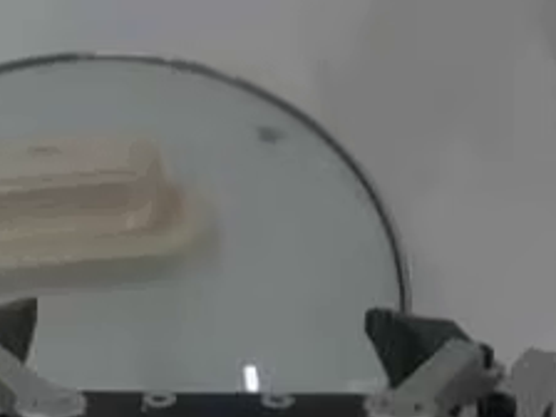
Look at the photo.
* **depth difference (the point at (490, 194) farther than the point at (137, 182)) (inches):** 3
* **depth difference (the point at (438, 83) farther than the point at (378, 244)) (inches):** 3
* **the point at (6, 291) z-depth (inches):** 13
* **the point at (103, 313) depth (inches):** 13
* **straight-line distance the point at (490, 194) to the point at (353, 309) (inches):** 4
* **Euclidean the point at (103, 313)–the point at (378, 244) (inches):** 5
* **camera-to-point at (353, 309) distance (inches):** 13
